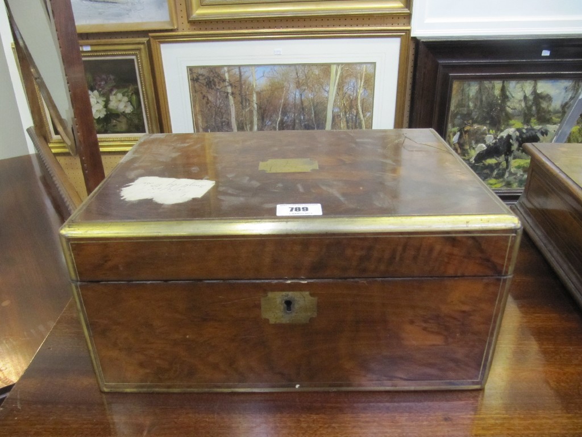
Along the camera's viewing axis, the gold framed painting at (281, 80) is 130 cm out.
Between the wooden box on table at (291, 262) and the point at (490, 138), the one closer to the camera is the wooden box on table at (291, 262).
Comparing the point at (546, 127) and the point at (403, 236), the more distant object is the point at (546, 127).
The difference in camera distance, the leaning picture frame at (277, 54) minus the point at (418, 259), is 67 cm.
distance from the gold framed painting at (281, 80) to the leaning picture frame at (277, 54) is roughly 5 cm
